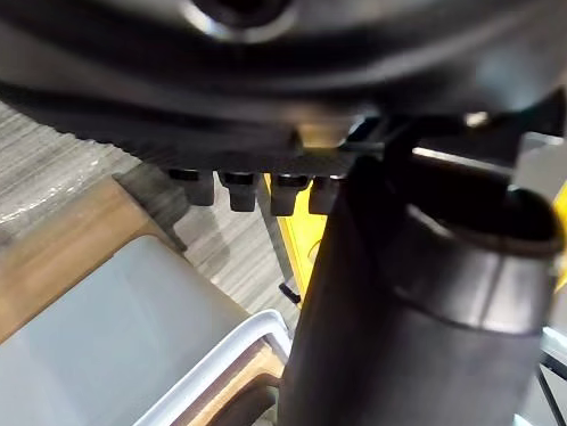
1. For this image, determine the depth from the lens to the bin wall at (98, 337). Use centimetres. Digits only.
52.0
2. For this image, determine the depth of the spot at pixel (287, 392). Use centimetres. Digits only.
7.1
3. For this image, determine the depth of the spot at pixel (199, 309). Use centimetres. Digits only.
48.8
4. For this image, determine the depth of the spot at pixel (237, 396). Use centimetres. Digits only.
46.7
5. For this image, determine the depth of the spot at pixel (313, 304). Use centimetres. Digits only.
6.4
